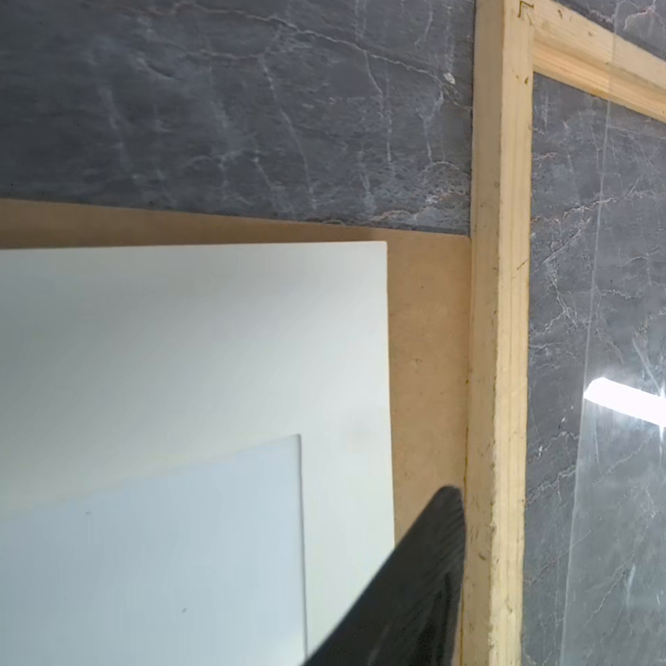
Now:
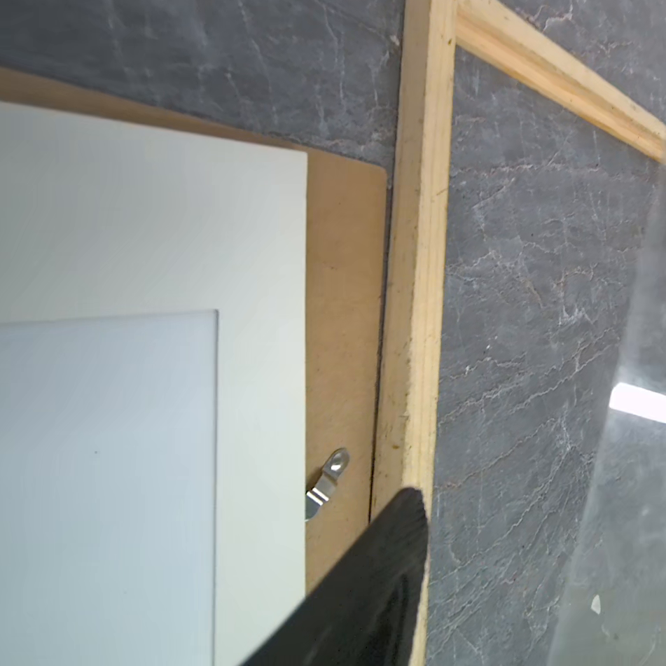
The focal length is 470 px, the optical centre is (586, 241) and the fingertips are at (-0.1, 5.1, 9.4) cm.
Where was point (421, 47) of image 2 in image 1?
[494, 93]
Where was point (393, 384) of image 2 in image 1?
[478, 486]
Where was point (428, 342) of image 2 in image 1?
[513, 440]
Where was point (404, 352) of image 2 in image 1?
[488, 455]
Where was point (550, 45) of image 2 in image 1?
[636, 53]
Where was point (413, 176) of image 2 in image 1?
[491, 251]
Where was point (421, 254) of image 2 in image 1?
[502, 342]
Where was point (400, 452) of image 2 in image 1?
[487, 564]
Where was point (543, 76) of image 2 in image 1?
[627, 90]
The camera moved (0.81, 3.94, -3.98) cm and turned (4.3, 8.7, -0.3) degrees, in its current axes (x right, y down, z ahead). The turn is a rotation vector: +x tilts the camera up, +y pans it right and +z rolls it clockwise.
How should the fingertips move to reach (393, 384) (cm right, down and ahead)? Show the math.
In image 1: (478, 486)
Lens distortion: small
With the camera's turn undone = (478, 486) rotated by (-4.3, -8.7, 0.3) degrees = (391, 546)
Shift in y = 546 − 384 = 162 px
Pixels from centre = 546 − 241 = 305 px
Depth = (focal length × move down − pixels from centre × move ahead) / shift = (470 × 3.94 − 305 × (-3.98)) / 162 = (1851.8 − (-1213.9)) / 162 = 3065.7 / 162 = 18.9 cm
Right of the camera ≈ -7.8 cm
Down from the camera ≈ 5.4 cm
From the fingertips = (right, down, depth) − fingertips = (-7.8, 5.4, 18.9) − (-0.1, 5.1, 9.4) = (-7.7, 0.3, 9.5) cm
Between the fingers? no
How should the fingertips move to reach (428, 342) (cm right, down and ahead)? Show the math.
In image 1: (513, 440)
Lens distortion: small
With the camera's turn undone = (513, 440) rotated by (-4.3, -8.7, 0.3) degrees = (432, 491)
Shift in y = 491 − 342 = 149 px
Pixels from centre = 491 − 241 = 250 px
Depth = (focal length × move down − pixels from centre × move ahead) / shift = (470 × 3.94 − 250 × (-3.98)) / 149 = (1851.8 − (-995)) / 149 = 2846.8 / 149 = 19.1 cm
Right of the camera ≈ -6.4 cm
Down from the camera ≈ 3.8 cm
From the fingertips = (right, down, depth) − fingertips = (-6.4, 3.8, 19.1) − (-0.1, 5.1, 9.4) = (-6.3, -1.3, 9.7) cm
Between the fingers? no
